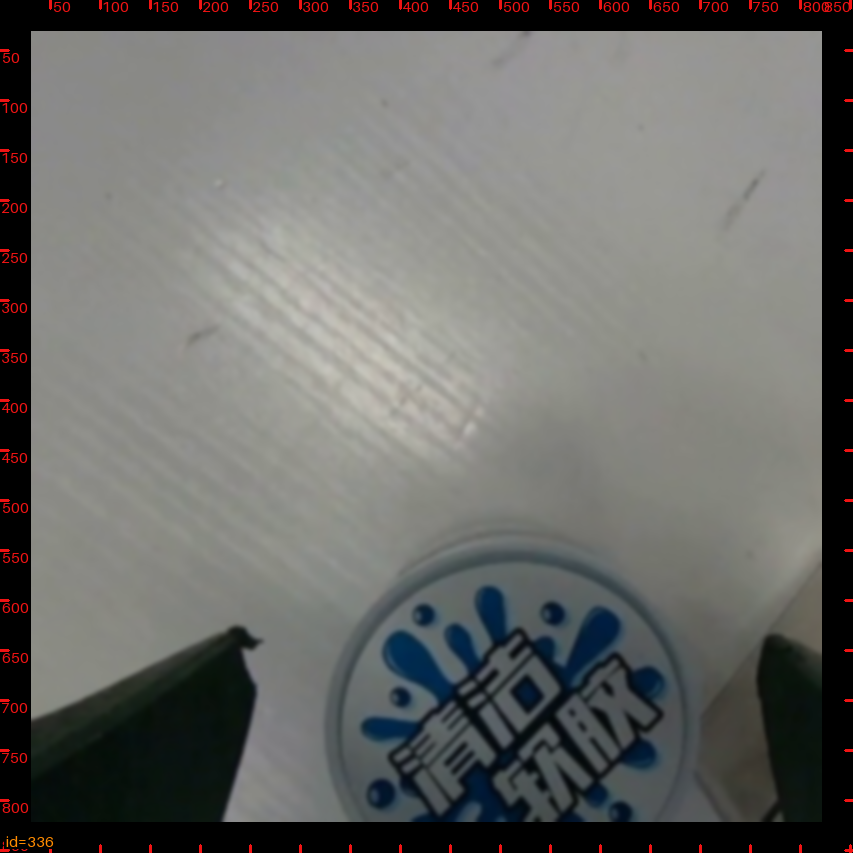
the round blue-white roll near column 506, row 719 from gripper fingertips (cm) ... 1.0
